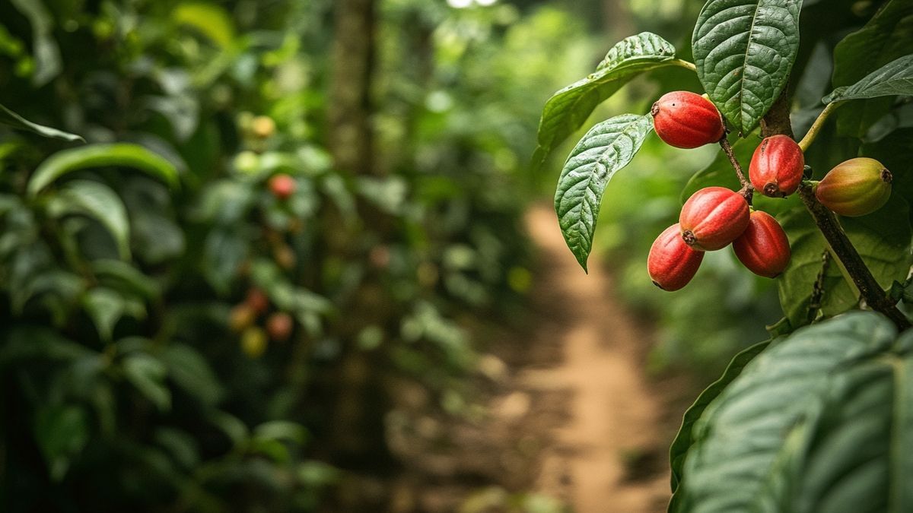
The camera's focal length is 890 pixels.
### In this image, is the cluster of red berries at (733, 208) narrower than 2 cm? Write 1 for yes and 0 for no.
0

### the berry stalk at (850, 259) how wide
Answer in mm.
4 mm.

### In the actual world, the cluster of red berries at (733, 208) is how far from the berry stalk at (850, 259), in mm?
29 mm.

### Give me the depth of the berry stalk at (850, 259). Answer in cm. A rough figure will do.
19 cm.

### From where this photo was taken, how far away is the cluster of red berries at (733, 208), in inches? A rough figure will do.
8 in.

